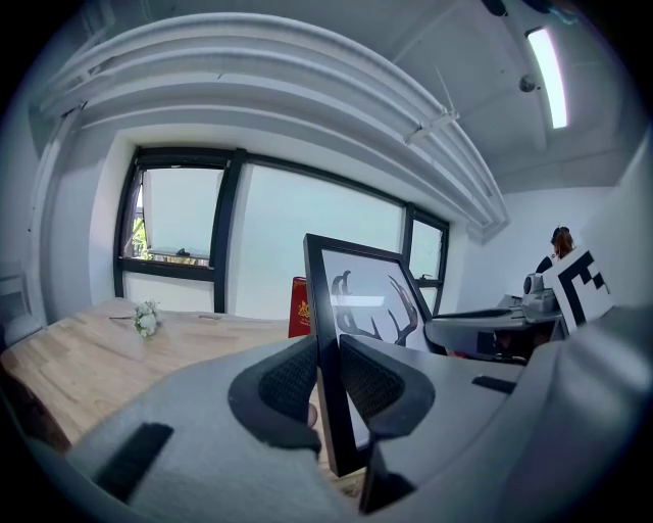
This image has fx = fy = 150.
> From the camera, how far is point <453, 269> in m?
1.791 m
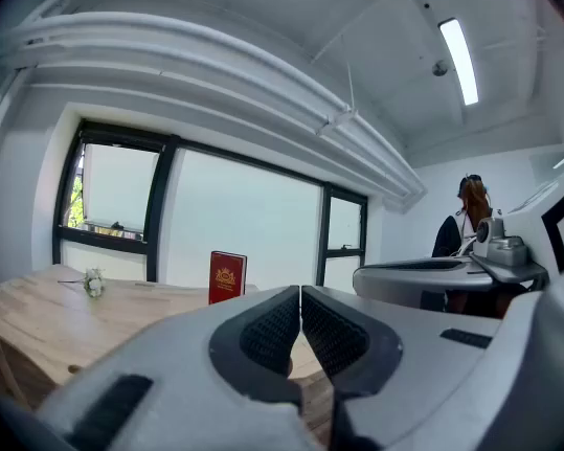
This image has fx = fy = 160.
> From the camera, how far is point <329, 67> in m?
1.398 m
